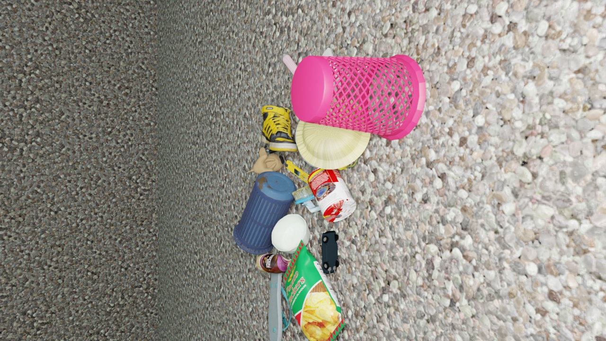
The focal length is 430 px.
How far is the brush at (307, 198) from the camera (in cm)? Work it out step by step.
Edges: (301, 187), (314, 212)
Actual size across the line of sight ≈ 7.8 cm
Apparent size = √((314 − 301)² + (212 − 187)²) = 28 px
Distance = focal length × actual size / apparent size = 430 × 7.8 / 28 = 119.8 cm
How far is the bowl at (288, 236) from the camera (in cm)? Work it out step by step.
Edges: (290, 214), (290, 253)
Actual size across the line of sight ≈ 11.5 cm
Apparent size = 253 − 214 = 39 px
Distance = focal length × actual size / apparent size = 430 × 11.5 / 39 = 126.8 cm
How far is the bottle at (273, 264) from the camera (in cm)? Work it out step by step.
Edges: (256, 261), (288, 264)
Actual size across the line of sight ≈ 10.0 cm
Apparent size = √((288 − 256)² + (264 − 261)²) = 32 px
Distance = focal length × actual size / apparent size = 430 × 10.0 / 32 = 134.4 cm
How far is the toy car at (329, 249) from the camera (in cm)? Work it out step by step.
Edges: (329, 231), (330, 273)
Actual size across the line of sight ≈ 11.0 cm
Apparent size = √((330 − 329)² + (273 − 231)²) = 42 px
Distance = focal length × actual size / apparent size = 430 × 11.0 / 42 = 112.6 cm
